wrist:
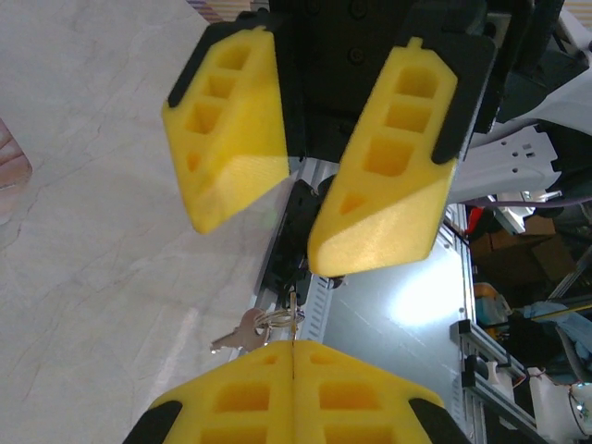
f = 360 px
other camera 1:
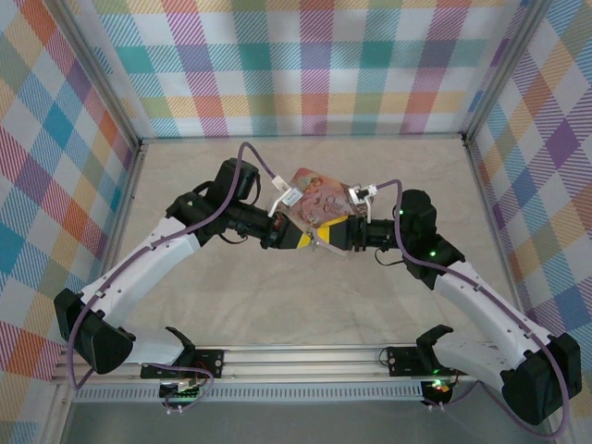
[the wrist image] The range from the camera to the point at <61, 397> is 11.3 inches.
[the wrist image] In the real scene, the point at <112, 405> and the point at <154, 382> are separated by 1.6 inches, point to point.
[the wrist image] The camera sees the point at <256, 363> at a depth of 3.0 inches.
